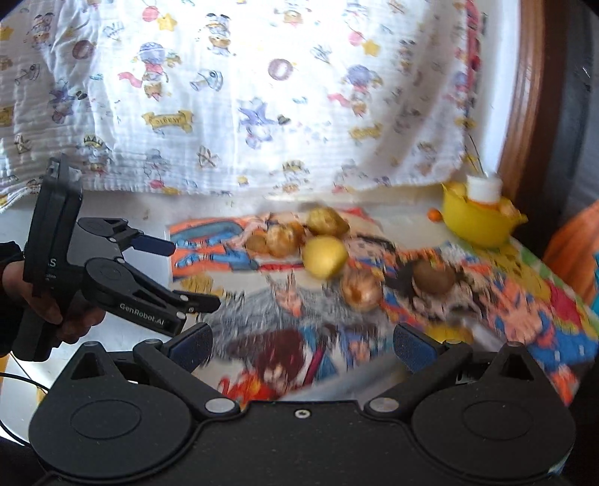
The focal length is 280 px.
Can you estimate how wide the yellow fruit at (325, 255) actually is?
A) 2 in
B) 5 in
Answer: A
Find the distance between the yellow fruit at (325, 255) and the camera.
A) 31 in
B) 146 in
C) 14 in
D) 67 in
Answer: C
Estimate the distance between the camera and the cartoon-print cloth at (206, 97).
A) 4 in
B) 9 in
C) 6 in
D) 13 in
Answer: D
